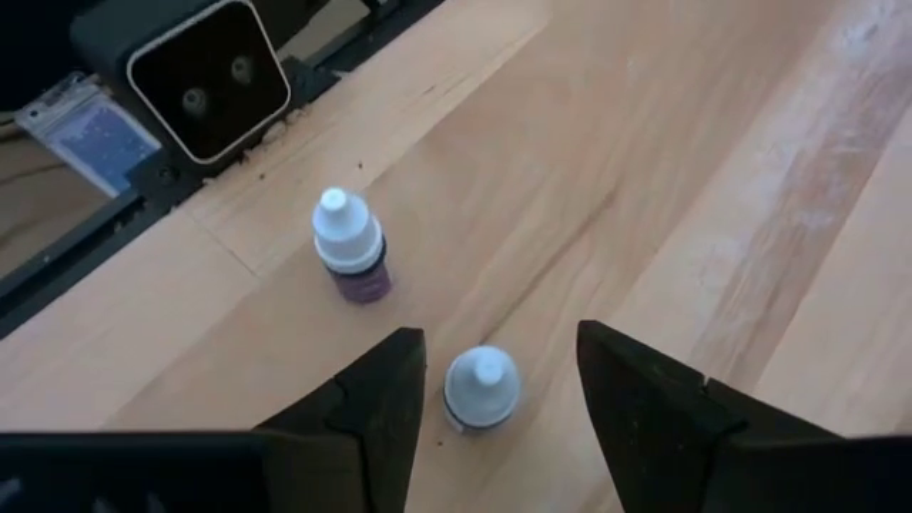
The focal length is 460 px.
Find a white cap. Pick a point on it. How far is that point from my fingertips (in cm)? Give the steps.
Where the fingertips would meet: pixel (502, 338), depth ~ 10.9 cm
White cap: pixel (346, 227), depth ~ 11.3 cm
Ahead = object depth - fingertip depth = 11.3 - 10.9 = 0.4 cm
Right of the fingertips ~ -3.8 cm
Down from the fingertips ~ -2.6 cm
Distance = sqrt(ahead**2 + right**2 + down**2) = sqrt(0.4**2 + (-3.8)**2 + (-2.6)**2) = 4.6 cm
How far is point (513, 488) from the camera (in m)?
0.13
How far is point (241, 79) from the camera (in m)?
0.15
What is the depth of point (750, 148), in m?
0.18
